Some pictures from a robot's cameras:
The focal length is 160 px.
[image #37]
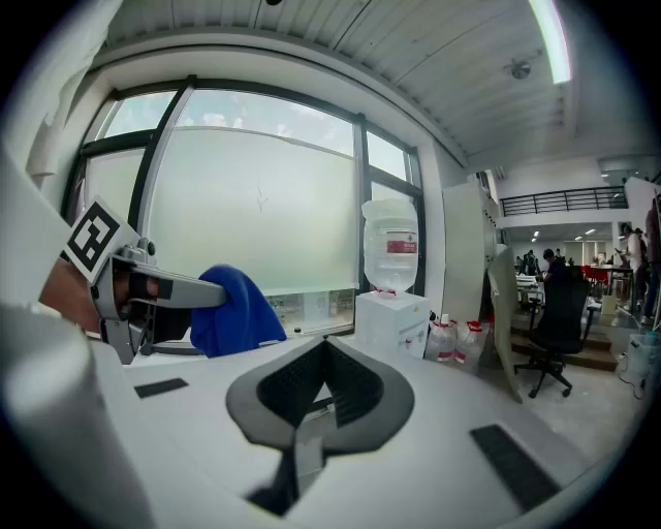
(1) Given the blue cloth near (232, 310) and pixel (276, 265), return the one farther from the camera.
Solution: Pixel (276, 265).
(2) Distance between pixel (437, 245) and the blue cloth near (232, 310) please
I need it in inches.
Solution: 75.2 inches.
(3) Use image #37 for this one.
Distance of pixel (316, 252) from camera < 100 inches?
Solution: Yes.
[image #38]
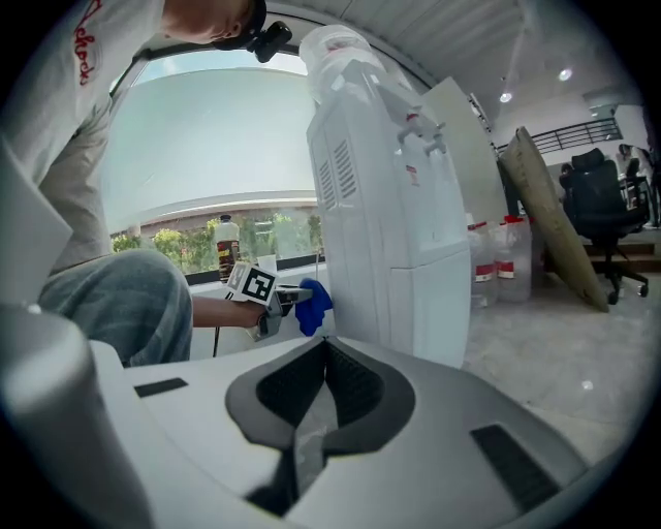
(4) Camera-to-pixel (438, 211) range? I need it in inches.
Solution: 11.3 inches.
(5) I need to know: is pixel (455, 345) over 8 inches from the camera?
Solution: Yes.
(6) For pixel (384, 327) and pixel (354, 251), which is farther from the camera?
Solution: Pixel (354, 251).
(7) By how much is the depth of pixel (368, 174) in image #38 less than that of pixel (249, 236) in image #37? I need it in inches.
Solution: 29.0 inches.
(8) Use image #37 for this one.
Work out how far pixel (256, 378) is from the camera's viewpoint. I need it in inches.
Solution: 2.2 inches.
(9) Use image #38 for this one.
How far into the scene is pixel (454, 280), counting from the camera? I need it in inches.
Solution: 10.4 inches.
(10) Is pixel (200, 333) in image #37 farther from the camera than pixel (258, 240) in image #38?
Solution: No.
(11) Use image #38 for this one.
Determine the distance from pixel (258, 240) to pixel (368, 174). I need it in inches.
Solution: 29.4 inches.
